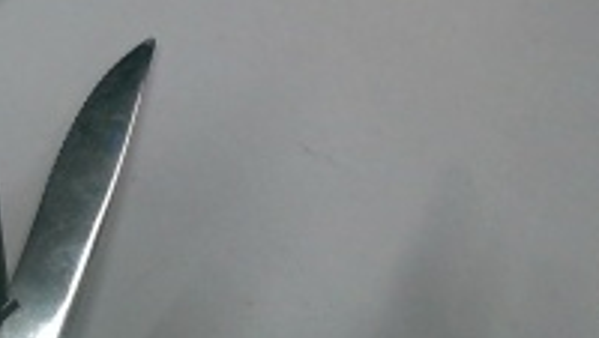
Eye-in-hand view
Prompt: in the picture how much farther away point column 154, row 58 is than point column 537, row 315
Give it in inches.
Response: roughly 1 inch

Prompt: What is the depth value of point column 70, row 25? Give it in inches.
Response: roughly 7 inches

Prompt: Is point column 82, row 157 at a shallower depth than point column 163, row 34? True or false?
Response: true

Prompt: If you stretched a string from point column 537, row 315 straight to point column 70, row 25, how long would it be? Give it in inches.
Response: roughly 5 inches

